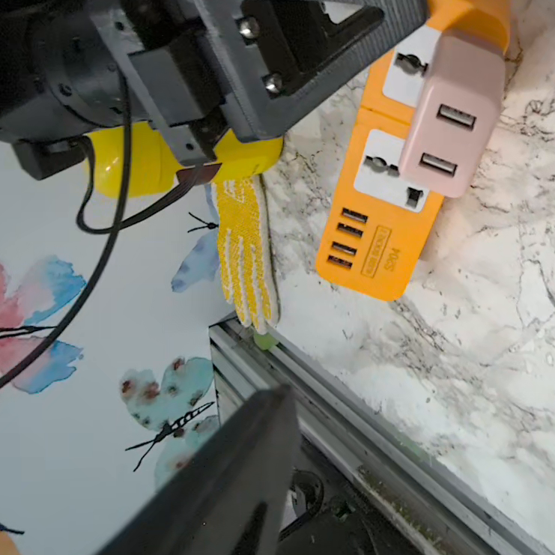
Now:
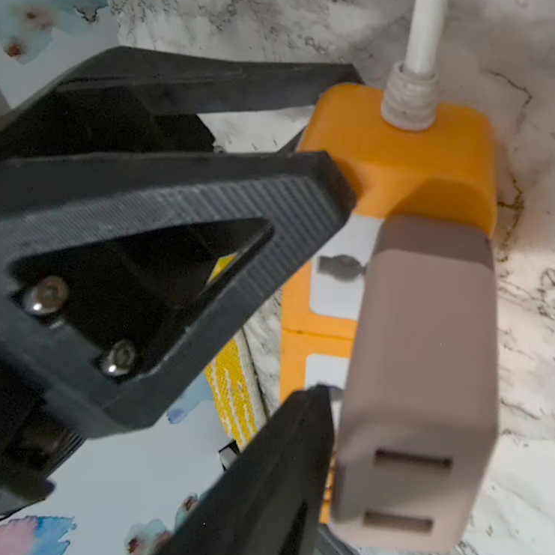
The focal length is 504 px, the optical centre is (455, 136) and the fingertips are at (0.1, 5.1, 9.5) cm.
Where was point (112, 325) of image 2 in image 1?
[267, 67]
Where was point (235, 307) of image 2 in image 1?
[347, 66]
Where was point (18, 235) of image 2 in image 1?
out of view
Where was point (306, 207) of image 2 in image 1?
[406, 6]
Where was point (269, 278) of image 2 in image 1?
[368, 55]
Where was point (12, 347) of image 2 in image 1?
[224, 55]
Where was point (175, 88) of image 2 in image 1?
out of view
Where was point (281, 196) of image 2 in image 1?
out of view
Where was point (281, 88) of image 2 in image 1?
out of view
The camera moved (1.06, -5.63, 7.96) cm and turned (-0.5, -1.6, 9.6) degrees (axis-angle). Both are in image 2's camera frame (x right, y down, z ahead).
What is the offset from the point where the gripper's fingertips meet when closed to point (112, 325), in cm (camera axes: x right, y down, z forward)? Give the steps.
In image 1: (267, 67)
Lens distortion: small, but non-square pixels can throw off triangulation
Depth by eye: about 11.1 cm
Right of the camera: about -7.6 cm
Down from the camera: about 3.9 cm
Offset = (right, down, depth) - fingertips = (-7.6, 3.9, 11.1) - (0.1, 5.1, 9.5) = (-7.7, -1.2, 1.6) cm
Is that point where the fingertips would close? no
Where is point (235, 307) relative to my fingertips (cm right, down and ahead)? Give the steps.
In image 1: (347, 66)
Lens distortion: small, but non-square pixels can throw off triangulation
Depth by eye: about 11.3 cm
Right of the camera: about -5.0 cm
Down from the camera: about 3.6 cm
Offset = (right, down, depth) - fingertips = (-5.0, 3.6, 11.3) - (0.1, 5.1, 9.5) = (-5.1, -1.5, 1.8) cm
Is that point where the fingertips would close? no
